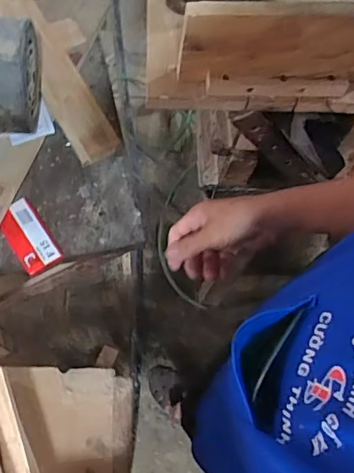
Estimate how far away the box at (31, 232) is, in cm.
83.6
